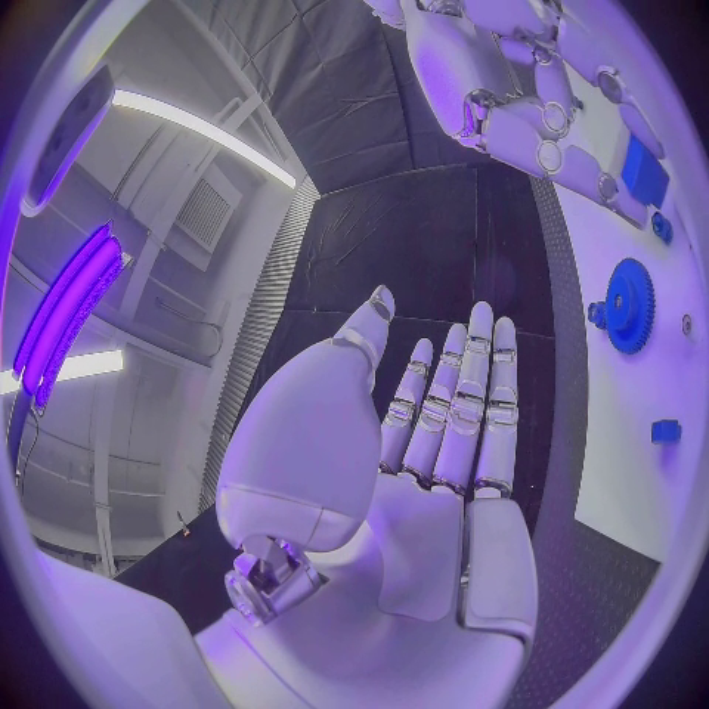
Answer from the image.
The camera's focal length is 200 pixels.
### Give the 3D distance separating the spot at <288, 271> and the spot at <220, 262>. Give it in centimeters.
92.5

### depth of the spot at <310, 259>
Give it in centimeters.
115.7

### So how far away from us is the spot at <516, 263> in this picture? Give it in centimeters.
57.9

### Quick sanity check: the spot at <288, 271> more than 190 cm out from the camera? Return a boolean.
false

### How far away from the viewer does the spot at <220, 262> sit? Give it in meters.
1.625

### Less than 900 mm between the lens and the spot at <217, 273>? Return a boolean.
false

